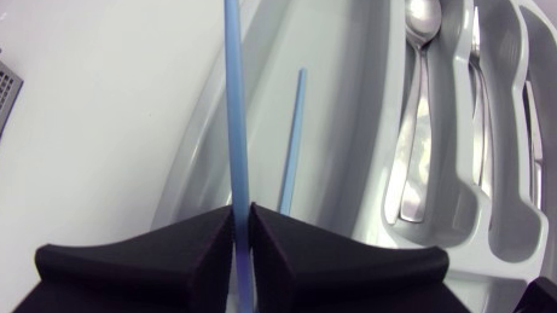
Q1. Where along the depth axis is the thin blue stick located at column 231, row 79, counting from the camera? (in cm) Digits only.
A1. 8.8

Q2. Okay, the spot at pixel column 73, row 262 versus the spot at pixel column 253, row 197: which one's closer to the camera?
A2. spot at pixel column 73, row 262

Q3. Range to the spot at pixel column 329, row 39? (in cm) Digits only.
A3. 19.1

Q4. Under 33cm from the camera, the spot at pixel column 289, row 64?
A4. Yes.

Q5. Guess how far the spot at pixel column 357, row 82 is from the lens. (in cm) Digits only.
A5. 17.9

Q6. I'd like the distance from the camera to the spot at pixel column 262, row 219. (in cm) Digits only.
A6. 7.9

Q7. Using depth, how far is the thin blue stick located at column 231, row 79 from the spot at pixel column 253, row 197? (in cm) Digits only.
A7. 8.4

